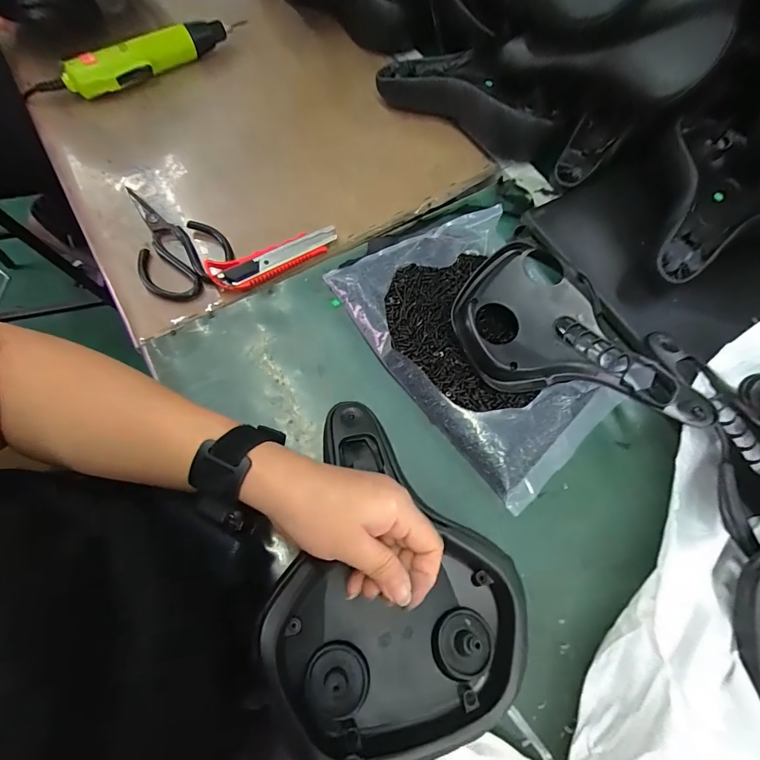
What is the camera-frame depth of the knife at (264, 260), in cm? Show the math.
Edge pixels: (205, 271), (338, 235)
Actual size across the line of sight ≈ 15.7 cm
Apparent size = sqrt((338 - 205)^2 + (271 - 235)^2) = 138 px
Focal length ≈ 400 px
Depth = focal length * actual size / apparent size = 400 * 15.7 / 138 = 45.5 cm
